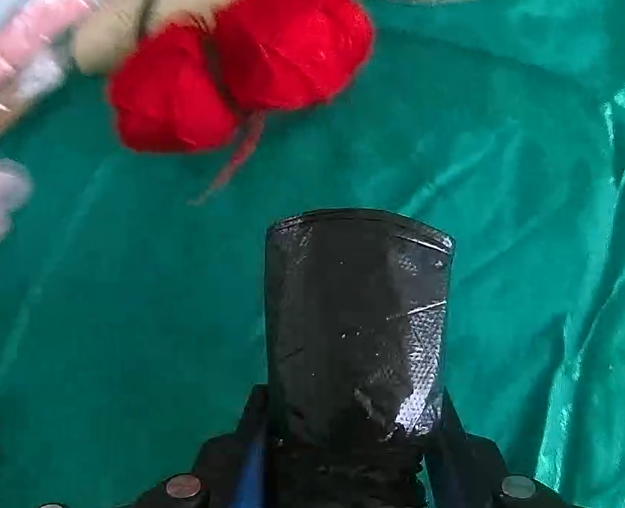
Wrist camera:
**depth from camera for pixel (193,245)
Give it in inches.**
Its depth is about 7.3 in.

**closer to camera: pixel (483,6) or the red yarn at pixel (247,63)?**
the red yarn at pixel (247,63)

